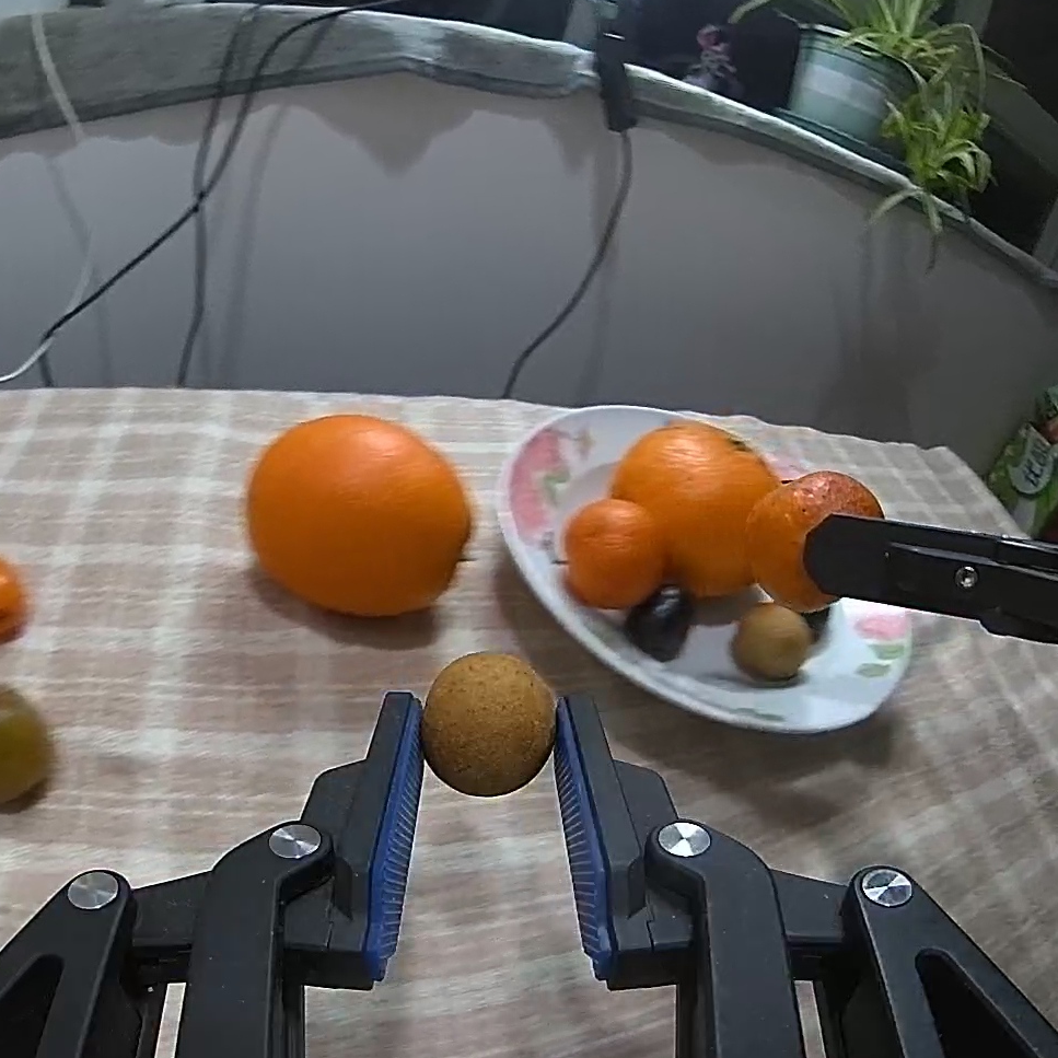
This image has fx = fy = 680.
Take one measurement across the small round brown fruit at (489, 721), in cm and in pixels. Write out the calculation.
Physical span ≈ 2.6 cm
Endpoints: (478, 797), (500, 653)
Apparent span = √((500 − 478)² + (797 − 653)²) = 146 px
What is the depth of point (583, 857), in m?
0.083
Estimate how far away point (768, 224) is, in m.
0.470
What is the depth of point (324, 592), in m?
0.205
